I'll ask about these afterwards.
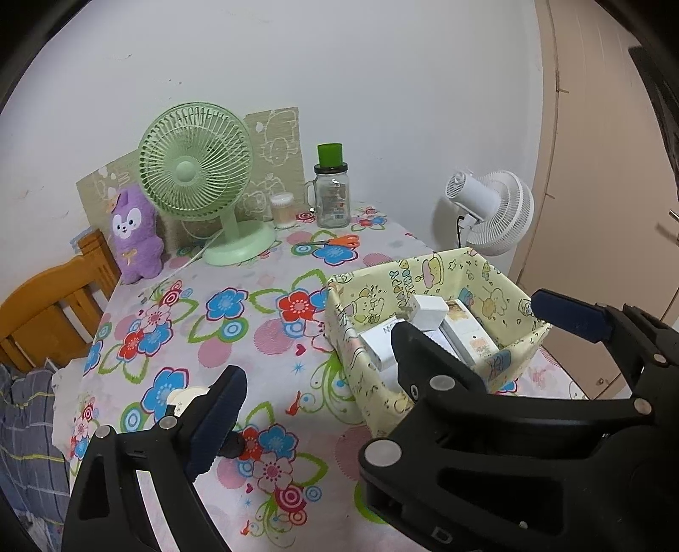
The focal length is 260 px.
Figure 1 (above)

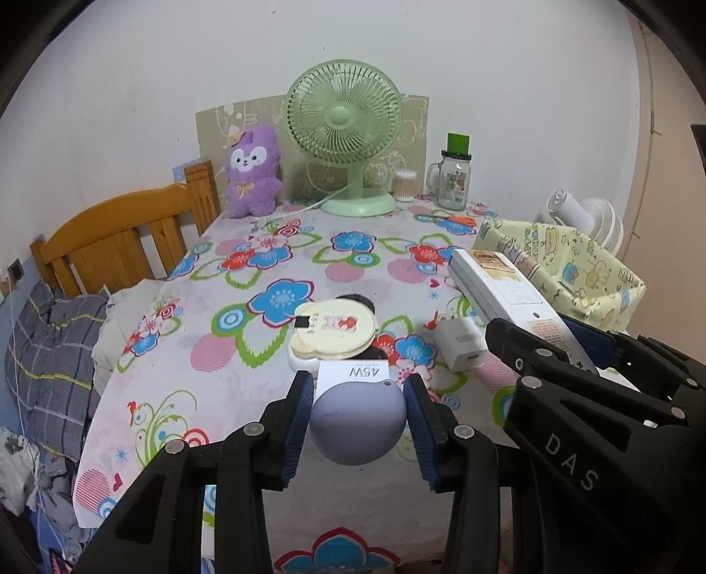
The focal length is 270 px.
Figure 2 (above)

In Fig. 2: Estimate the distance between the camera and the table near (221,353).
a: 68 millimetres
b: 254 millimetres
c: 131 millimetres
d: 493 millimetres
b
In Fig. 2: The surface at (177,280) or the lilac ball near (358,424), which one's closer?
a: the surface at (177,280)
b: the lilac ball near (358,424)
b
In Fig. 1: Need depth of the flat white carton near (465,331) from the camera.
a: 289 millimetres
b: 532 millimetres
a
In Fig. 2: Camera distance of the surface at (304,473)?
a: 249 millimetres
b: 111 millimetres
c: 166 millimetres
c
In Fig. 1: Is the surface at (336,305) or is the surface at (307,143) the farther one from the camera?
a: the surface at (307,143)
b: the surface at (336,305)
a
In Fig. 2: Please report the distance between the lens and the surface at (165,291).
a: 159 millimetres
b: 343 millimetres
b
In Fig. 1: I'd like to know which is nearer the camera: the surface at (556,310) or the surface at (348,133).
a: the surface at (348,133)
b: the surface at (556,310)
b
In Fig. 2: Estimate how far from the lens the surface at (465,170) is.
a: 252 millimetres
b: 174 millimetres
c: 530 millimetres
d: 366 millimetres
c
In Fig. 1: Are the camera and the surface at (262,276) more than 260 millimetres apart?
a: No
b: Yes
b
